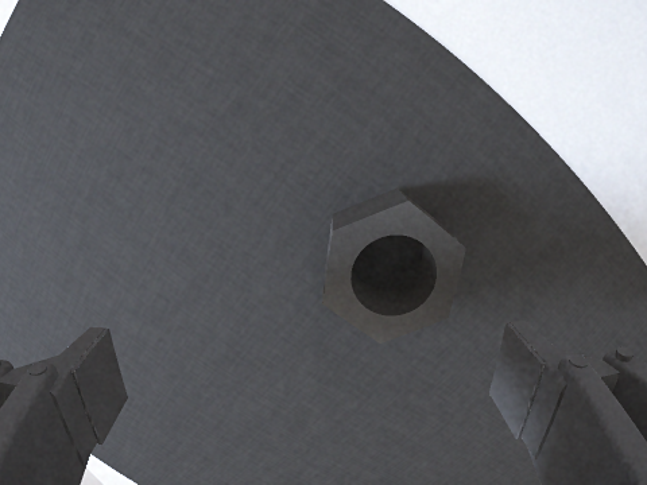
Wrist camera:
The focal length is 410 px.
[request] I need to know which of the spot at pixel (510, 45) and the spot at pixel (557, 267) is farther from the camera.
(1) the spot at pixel (510, 45)
(2) the spot at pixel (557, 267)
[reply] (2) the spot at pixel (557, 267)
[request] What's the distance from my viewpoint to the spot at pixel (90, 34)?
(1) 50.6 cm
(2) 23.8 cm
(3) 11.2 cm
(4) 107.6 cm
[reply] (3) 11.2 cm
[request] Estimate the camera's range to the spot at pixel (275, 74).
(1) 25.2 cm
(2) 11.7 cm
[reply] (2) 11.7 cm
[request] i need the depth for the spot at pixel (391, 229)
(1) 6.5 cm
(2) 31.8 cm
(3) 11.0 cm
(4) 18.7 cm
[reply] (3) 11.0 cm
[request] How far is the spot at pixel (214, 10) away from the spot at pixel (391, 229)?
(1) 15.6 cm
(2) 8.7 cm
[reply] (2) 8.7 cm
[request] What's the z-distance of the spot at pixel (410, 130) from the camera?
(1) 19.9 cm
(2) 12.1 cm
[reply] (2) 12.1 cm
[request] Can you tell how far the spot at pixel (214, 10) is from the camera?
(1) 19.9 cm
(2) 11.1 cm
[reply] (2) 11.1 cm
